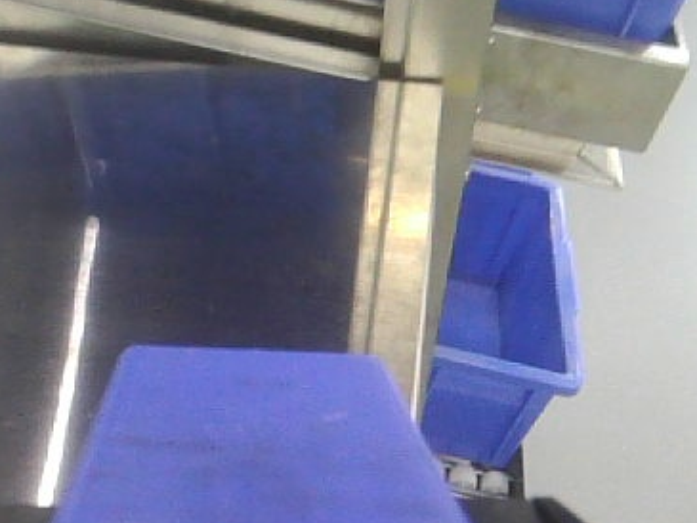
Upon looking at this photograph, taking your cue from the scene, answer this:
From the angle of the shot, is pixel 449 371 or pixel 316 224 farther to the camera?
pixel 449 371

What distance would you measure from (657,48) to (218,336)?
377mm

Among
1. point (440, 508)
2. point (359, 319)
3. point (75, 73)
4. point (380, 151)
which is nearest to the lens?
point (440, 508)

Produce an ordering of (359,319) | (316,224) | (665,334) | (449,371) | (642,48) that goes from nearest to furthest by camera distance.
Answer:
(359,319) < (316,224) < (642,48) < (449,371) < (665,334)

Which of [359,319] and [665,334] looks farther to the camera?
[665,334]

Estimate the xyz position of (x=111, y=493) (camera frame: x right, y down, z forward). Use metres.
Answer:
(-0.022, 0.022, 0.087)

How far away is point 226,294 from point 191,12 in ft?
0.870

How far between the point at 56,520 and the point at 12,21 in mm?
596

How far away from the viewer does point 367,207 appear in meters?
0.504

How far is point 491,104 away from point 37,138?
11.99 inches

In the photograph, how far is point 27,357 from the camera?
403 mm

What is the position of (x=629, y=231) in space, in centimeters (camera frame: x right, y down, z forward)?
(47.0, -4.8, 166.4)

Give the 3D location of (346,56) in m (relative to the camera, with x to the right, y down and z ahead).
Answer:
(-0.002, -0.133, 0.623)

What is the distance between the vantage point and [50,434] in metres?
0.373

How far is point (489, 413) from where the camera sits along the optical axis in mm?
971

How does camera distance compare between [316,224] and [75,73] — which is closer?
[316,224]

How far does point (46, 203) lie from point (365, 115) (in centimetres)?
19.6

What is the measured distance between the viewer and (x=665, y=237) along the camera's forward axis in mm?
1655

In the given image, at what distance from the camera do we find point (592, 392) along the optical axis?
1.382 metres

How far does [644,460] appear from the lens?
4.234 feet

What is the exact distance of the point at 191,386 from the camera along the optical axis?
11.6 cm

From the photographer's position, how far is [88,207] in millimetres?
490

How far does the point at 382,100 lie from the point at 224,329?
217mm
